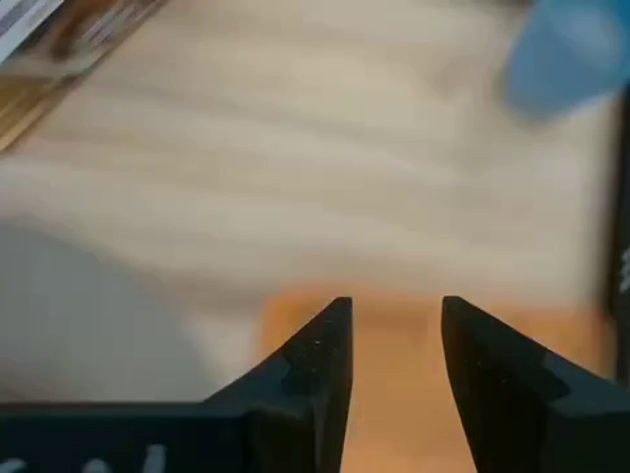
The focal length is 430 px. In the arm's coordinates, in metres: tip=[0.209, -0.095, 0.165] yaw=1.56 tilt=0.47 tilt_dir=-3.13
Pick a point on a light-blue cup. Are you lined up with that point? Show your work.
Light-blue cup: at (593, 44)
Going straight down, the gripper lands at: (378, 296)
Offset right in the picture ≈ 0.121 m
Offset up in the picture ≈ 0.145 m
Picture right, in the arm's axes = (cos(yaw), sin(yaw)) = (cos(1.56), sin(1.56)) = (0.011, 1.000)
Picture up, in the arm's axes = (-sin(yaw), cos(yaw)) = (-1.000, 0.011)
Move = offset right × picture right + offset up × picture up = 0.121 × (0.011, 1.000) + 0.145 × (-1.000, 0.011) = (-0.144, 0.123) m
Goal = tip + move = (0.209, -0.095) + (-0.144, 0.123) = (0.065, 0.028) m
Length of the move = √((-0.144)² + 0.123²) = 0.189 m
Lined up (within 0.02 m)? 0.189 ≥ 0.02, so no
